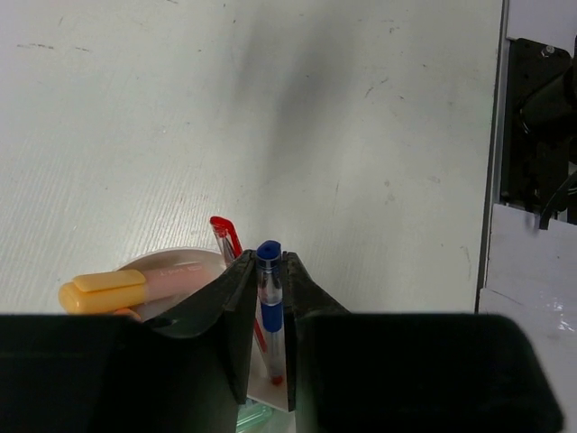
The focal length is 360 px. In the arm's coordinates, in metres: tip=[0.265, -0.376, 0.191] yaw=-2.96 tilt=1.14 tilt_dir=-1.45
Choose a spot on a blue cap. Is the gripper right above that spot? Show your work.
Blue cap: at (269, 250)
Where the gripper would land: (268, 259)
Error right in the image ≈ -0.002 m
Error up in the image ≈ 0.001 m
Image right, in the arm's axes = (cos(yaw), sin(yaw)) = (cos(-2.96), sin(-2.96)) = (-0.984, -0.181)
Image up, in the arm's axes = (-sin(yaw), cos(yaw)) = (0.181, -0.984)
Move = error right · image right + error up · image up = -0.002 · (-0.984, -0.181) + 0.001 · (0.181, -0.984) = (0.002, -0.001) m
Target = tip + move = (0.265, -0.376) + (0.002, -0.001) = (0.267, -0.377) m
Distance to move = √(0.002² + (-0.001)²) = 0.002 m
Lined up (within 0.02 m)? 0.002 < 0.02, so yes
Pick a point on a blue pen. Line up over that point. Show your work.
Blue pen: at (269, 288)
Where the gripper would land: (268, 259)
Error right in the image ≈ 0.000 m
Error up in the image ≈ -0.012 m
Image right, in the arm's axes = (cos(yaw), sin(yaw)) = (cos(-2.96), sin(-2.96)) = (-0.984, -0.181)
Image up, in the arm's axes = (-sin(yaw), cos(yaw)) = (0.181, -0.984)
Move = error right · image right + error up · image up = 0.000 · (-0.984, -0.181) + (-0.012) · (0.181, -0.984) = (-0.002, 0.012) m
Target = tip + move = (0.265, -0.376) + (-0.002, 0.012) = (0.263, -0.364) m
Distance to move = √((-0.002)² + 0.012²) = 0.012 m
Lined up to begin with (within 0.02 m)? 0.012 < 0.02, so yes
